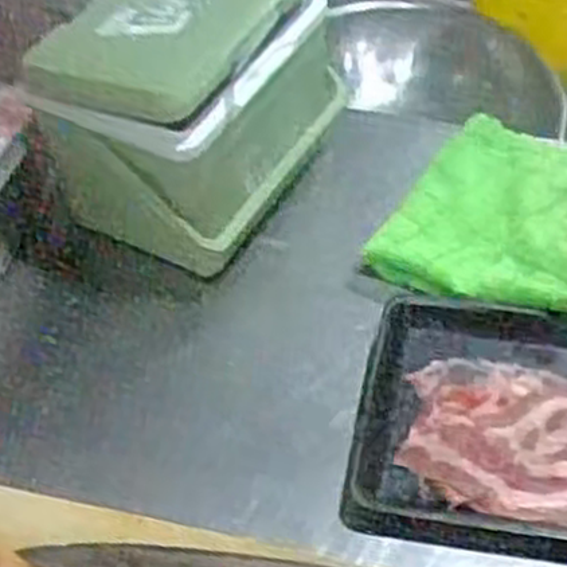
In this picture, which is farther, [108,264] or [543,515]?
[108,264]

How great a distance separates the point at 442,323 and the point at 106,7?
0.956 feet

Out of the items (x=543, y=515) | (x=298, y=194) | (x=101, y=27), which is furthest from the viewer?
(x=298, y=194)

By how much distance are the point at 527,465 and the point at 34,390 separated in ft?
1.075

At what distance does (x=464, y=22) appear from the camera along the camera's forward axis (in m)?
1.292

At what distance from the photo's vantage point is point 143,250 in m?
0.750

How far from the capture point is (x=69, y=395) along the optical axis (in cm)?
72.4

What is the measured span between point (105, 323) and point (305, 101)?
206mm

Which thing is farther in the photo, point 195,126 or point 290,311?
point 290,311

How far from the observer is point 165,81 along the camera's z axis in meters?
0.645

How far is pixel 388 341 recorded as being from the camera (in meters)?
0.682

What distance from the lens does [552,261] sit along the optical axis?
0.708 m

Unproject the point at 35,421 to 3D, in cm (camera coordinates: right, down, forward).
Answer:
(-16.3, 9.1, 71.9)

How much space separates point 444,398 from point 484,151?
0.732ft

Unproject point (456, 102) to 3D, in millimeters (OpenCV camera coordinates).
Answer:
(208, -217, 1293)

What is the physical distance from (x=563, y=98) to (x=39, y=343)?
803 millimetres

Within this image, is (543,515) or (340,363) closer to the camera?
(543,515)

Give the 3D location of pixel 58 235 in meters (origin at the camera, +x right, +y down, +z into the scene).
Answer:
(-0.152, -0.032, 0.747)

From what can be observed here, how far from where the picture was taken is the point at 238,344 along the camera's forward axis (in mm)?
733

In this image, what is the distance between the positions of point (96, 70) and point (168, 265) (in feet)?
0.487

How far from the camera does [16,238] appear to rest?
2.418 ft

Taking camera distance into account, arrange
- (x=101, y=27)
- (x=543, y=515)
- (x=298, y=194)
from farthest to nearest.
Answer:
(x=298, y=194) → (x=101, y=27) → (x=543, y=515)

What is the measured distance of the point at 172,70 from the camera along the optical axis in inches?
25.63
